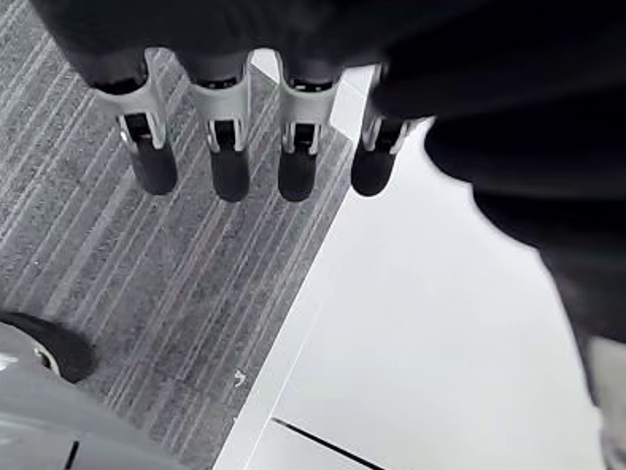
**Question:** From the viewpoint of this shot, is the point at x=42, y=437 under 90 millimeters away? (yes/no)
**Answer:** no

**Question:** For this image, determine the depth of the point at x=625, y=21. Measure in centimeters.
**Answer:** 7.0 centimeters

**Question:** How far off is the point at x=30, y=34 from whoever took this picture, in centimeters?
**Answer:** 59.5 centimeters

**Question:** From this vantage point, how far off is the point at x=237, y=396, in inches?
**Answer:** 26.1 inches

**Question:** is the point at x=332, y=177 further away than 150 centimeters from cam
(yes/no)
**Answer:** no

